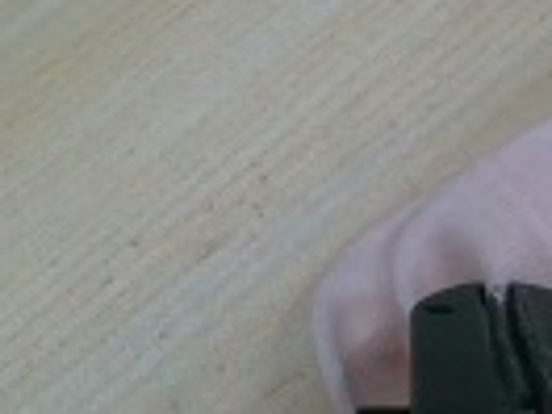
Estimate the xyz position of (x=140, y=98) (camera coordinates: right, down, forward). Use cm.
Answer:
(-2.0, -1.6, 14.4)

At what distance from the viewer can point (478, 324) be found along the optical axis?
0.09 meters

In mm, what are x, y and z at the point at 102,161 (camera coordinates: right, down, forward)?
(-25, -6, 140)

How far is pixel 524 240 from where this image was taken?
0.347 feet

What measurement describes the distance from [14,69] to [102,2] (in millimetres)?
17

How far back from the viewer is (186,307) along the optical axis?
0.13m

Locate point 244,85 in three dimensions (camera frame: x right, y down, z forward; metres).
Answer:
(-0.004, -0.018, 0.143)

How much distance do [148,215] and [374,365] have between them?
44 millimetres

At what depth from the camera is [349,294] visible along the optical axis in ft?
0.38

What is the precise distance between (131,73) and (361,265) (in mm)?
50

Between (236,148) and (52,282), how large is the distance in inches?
1.27

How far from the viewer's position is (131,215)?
0.14 meters

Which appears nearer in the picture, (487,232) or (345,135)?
(487,232)

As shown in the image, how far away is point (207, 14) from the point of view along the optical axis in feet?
0.49

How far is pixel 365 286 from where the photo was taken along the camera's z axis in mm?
115

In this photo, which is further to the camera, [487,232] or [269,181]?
[269,181]

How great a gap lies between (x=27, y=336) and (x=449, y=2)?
0.08 m

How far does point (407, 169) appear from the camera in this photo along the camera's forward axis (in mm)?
133

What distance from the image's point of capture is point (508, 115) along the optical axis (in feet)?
0.44

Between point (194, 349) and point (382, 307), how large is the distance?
3.0 centimetres
